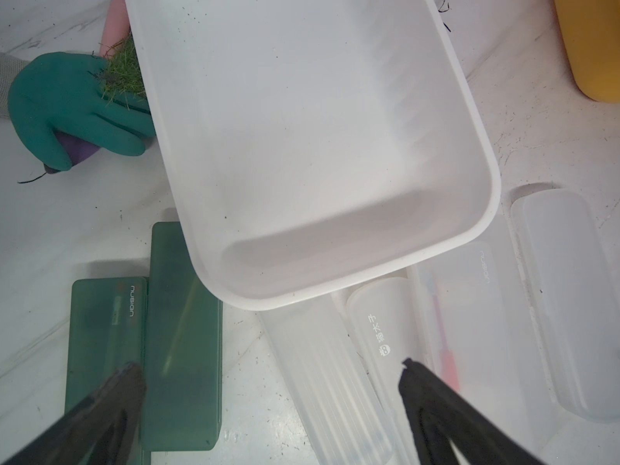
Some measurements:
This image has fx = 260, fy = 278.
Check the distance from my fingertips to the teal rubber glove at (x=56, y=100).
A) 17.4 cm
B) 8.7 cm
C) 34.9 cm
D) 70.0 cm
C) 34.9 cm
